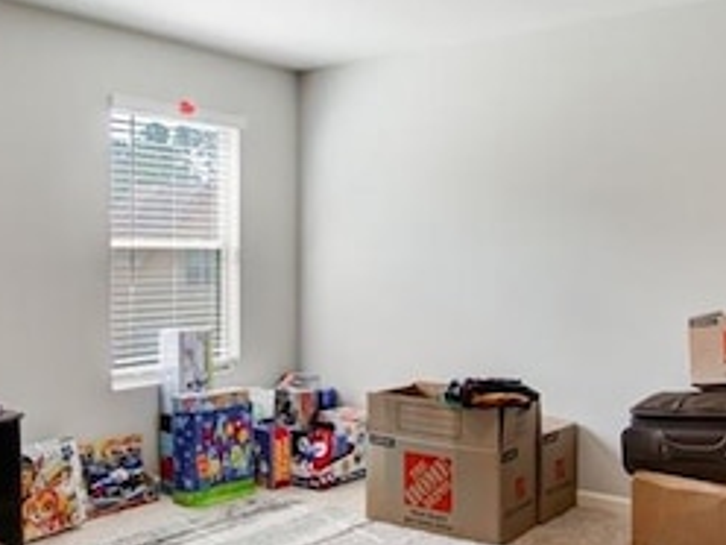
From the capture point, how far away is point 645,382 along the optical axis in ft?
13.6

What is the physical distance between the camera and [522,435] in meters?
3.95

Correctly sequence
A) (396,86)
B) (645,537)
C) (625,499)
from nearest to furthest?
(645,537) → (625,499) → (396,86)

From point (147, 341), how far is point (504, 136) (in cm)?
219

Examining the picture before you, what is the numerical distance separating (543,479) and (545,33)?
2224 mm

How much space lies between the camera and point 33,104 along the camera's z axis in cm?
410

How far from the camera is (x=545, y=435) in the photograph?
415 centimetres

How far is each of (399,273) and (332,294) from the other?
52cm

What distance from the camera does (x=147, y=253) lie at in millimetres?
4665

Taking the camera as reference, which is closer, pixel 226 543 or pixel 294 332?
pixel 226 543

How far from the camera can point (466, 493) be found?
12.5 feet

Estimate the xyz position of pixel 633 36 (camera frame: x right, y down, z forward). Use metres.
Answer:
(1.31, -1.13, 4.15)

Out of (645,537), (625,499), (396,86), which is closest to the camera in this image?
(645,537)

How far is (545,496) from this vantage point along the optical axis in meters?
4.09

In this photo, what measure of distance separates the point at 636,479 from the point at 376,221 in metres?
2.22

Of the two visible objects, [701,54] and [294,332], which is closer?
[701,54]

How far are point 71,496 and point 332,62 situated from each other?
9.35 ft

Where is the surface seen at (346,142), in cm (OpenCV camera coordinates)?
(-9, -79, 525)

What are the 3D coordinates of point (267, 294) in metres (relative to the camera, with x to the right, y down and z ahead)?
(-0.57, 0.13, 5.31)

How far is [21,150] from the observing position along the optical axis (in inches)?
160

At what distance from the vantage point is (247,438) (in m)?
4.71

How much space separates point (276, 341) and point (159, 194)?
1209 mm
